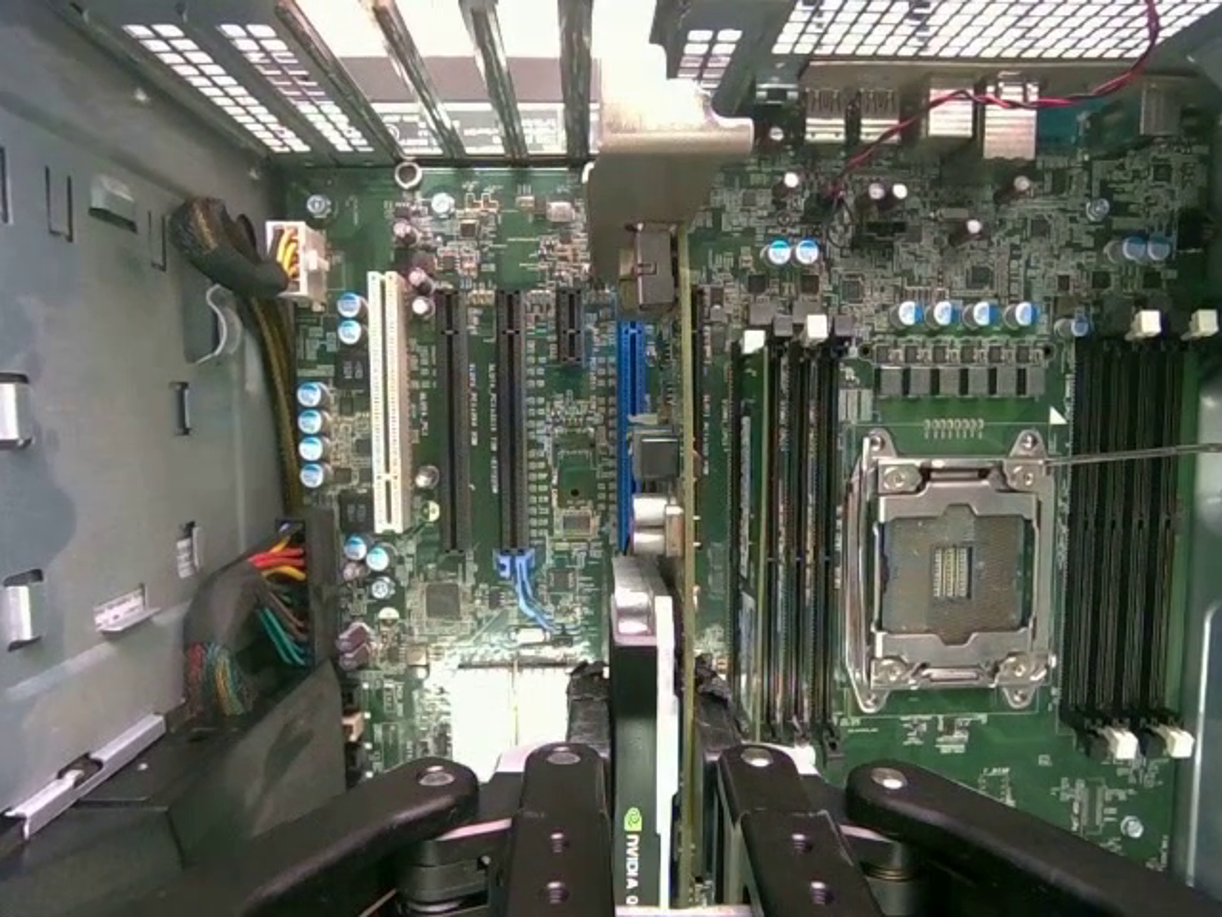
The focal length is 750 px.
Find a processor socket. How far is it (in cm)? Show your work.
Pixel: (948, 535)
Edges: (948, 457), (948, 688)
Size in the image = 688 - 457 = 231 px
True size ≈ 8.4 cm
Distance = focal length × true size / size in the image = 750 × 8.4 / 231 = 27.3 cm
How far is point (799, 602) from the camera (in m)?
0.27
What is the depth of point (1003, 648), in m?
0.27
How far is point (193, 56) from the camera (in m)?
0.17
